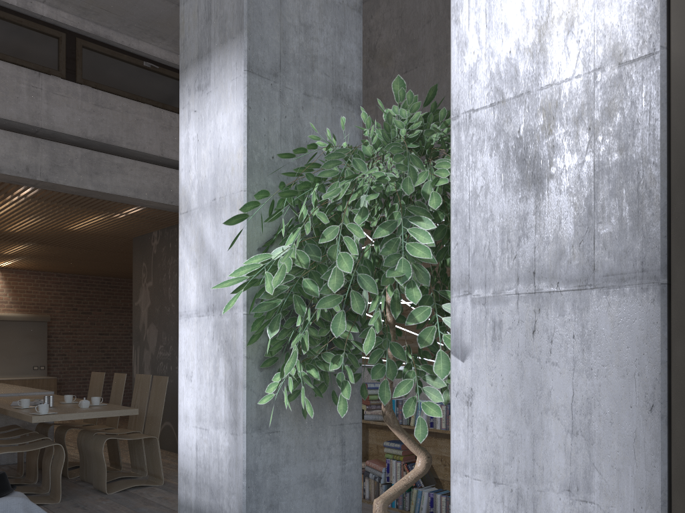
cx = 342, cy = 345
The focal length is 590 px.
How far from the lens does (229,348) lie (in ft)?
5.88

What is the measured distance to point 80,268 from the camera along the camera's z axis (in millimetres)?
13028

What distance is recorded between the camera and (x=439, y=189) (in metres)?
1.47

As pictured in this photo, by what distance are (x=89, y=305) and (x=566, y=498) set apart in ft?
48.5

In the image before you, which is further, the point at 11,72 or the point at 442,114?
the point at 11,72

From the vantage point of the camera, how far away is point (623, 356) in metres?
0.95

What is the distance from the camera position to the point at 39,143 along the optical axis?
6131mm

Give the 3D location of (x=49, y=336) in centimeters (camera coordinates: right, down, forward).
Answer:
(-678, -20, 1359)

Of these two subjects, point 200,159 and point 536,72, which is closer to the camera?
point 536,72

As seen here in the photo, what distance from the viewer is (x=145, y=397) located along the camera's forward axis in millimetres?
6884

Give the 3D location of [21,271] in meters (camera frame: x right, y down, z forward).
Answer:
(-7.21, -1.65, 13.18)

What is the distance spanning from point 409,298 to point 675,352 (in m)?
0.53

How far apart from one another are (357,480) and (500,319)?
43.7 inches

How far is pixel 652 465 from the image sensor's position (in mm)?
916

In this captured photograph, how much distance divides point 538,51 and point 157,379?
6.15m

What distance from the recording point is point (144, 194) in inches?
273

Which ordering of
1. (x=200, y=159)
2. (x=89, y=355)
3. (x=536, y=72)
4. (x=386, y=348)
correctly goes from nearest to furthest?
1. (x=536, y=72)
2. (x=386, y=348)
3. (x=200, y=159)
4. (x=89, y=355)

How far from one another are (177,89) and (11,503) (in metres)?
5.42

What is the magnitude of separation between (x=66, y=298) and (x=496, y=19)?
14441 millimetres

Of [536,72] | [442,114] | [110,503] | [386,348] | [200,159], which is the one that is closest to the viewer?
[536,72]

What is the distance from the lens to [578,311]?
100 cm

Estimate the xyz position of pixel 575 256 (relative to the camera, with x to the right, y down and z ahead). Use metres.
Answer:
(0.40, -0.15, 1.01)

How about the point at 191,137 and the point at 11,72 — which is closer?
the point at 191,137
